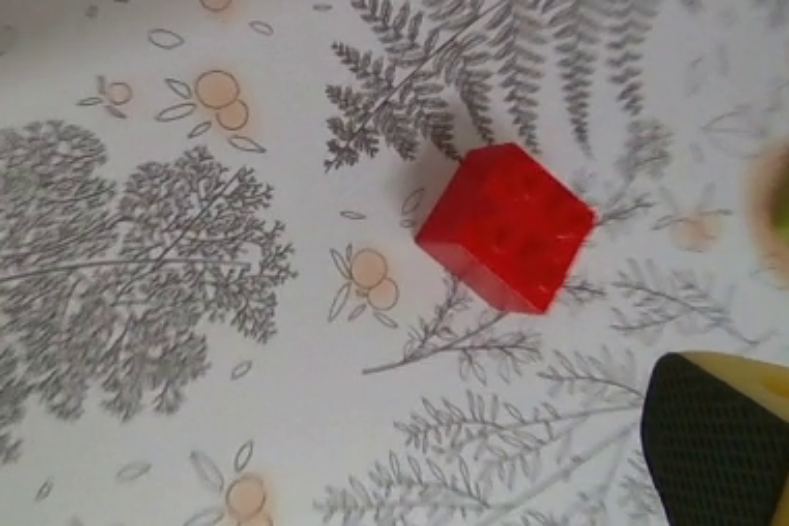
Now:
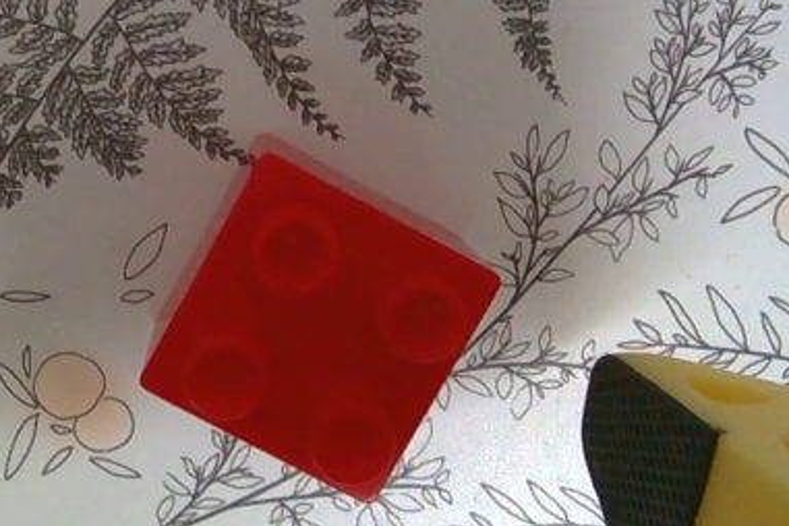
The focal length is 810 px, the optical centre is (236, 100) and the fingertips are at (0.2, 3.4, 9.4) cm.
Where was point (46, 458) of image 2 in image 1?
[351, 310]
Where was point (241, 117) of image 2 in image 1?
[461, 140]
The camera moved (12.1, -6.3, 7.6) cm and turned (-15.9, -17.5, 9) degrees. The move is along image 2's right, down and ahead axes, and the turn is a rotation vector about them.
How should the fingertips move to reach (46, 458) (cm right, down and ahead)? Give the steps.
Match in image 1: (351, 310)
Lens distortion: small
With the camera's turn undone = (351, 310) rotated by (15.9, 17.5, -9) degrees = (633, 47)
Shift in x = 633 - 46 = 587 px
Pixels from centre = 633 - 236 = 397 px
Depth = (focal length * move right - pixels from centre * move ahead) / shift = (810 * 12.1 - 397 * 7.6) / 587 = (9801 - 3017.2) / 587 = 6783.8 / 587 = 11.6 cm
Right of the camera = (x - centre x) * depth / focal length = (46 - 236) * 11.6 / 810 = -2.7 cm
Down from the camera = (y - centre y) * depth / focal length = (458 - 100) * 11.6 / 810 = 5.1 cm
From the fingertips = (right, down, depth) - fingertips = (-2.7, 5.1, 11.6) - (0.2, 3.4, 9.4) = (-2.9, 1.7, 2.2) cm
Would the fingertips close on that exact spot? no
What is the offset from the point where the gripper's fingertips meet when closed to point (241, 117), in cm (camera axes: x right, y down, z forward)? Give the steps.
Match in image 1: (461, 140)
Lens distortion: small
With the camera's turn undone = (461, 140) rotated by (15.9, 17.5, -9) degrees = (762, -166)
Shift in x = 762 - 241 = 521 px
Pixels from centre = 762 - 236 = 526 px
Depth = (focal length * move right - pixels from centre * move ahead) / shift = (810 * 12.1 - 526 * 7.6) / 521 = (9801 - 3997.6) / 521 = 5803.4 / 521 = 11.1 cm
Right of the camera = (x - centre x) * depth / focal length = (241 - 236) * 11.1 / 810 = 0.1 cm
Down from the camera = (y - centre y) * depth / focal length = (117 - 100) * 11.1 / 810 = 0.2 cm
From the fingertips = (right, down, depth) - fingertips = (0.1, 0.2, 11.1) - (0.2, 3.4, 9.4) = (-0.1, -3.2, 1.7) cm
Would the fingertips close on that exact spot? no
